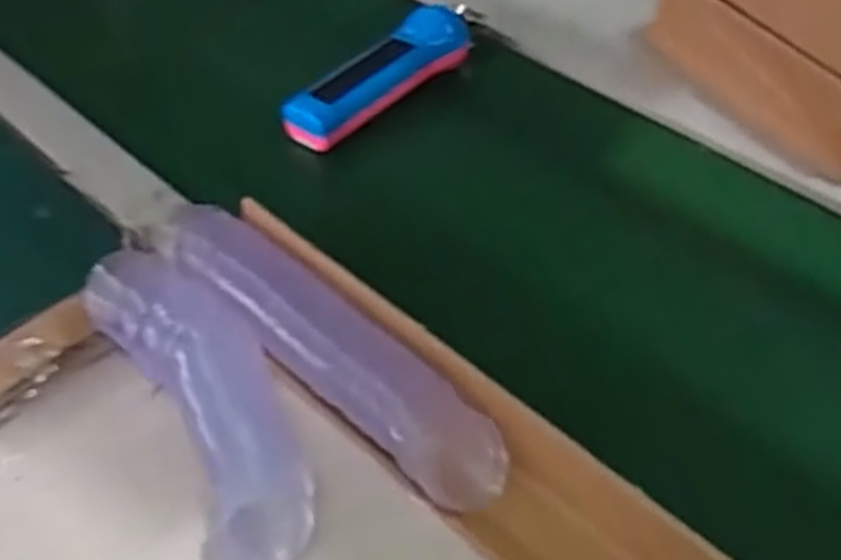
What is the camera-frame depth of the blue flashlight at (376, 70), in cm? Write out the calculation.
Opposite edges: (290, 139), (466, 14)
Actual size across the line of sight ≈ 16.1 cm
Size in pixels = √((466 - 290)² + (139 - 14)²) = 216 px
Focal length ≈ 940 px
Depth = focal length × actual size / size in pixels = 940 × 16.1 / 216 = 70.1 cm
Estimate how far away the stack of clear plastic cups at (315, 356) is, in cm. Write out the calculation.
Opposite edges: (182, 209), (499, 495)
Actual size across the line of sight ≈ 22.9 cm
Size in pixels = √((499 - 182)² + (495 - 209)²) = 427 px
Depth = focal length × actual size / size in pixels = 940 × 22.9 / 427 = 50.4 cm
